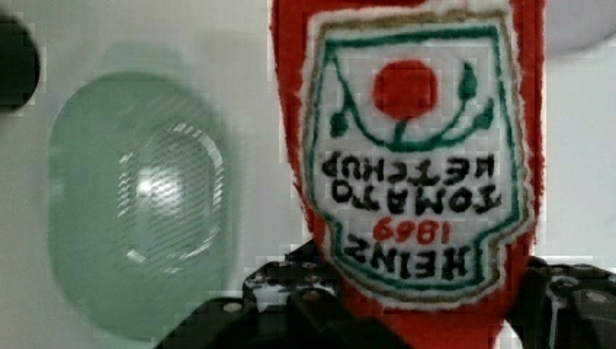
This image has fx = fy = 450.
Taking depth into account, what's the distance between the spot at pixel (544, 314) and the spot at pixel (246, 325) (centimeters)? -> The distance is about 7.9 centimeters.
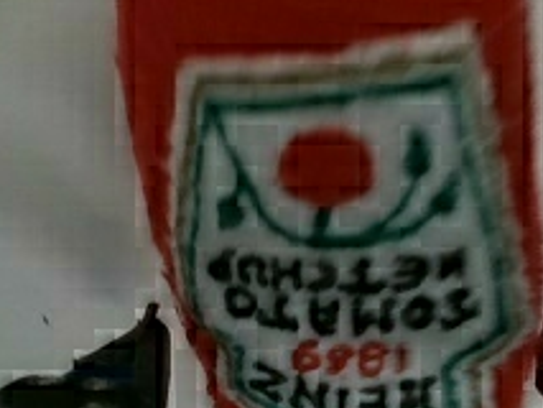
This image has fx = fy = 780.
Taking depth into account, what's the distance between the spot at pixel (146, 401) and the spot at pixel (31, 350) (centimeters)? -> The distance is about 10.3 centimeters.
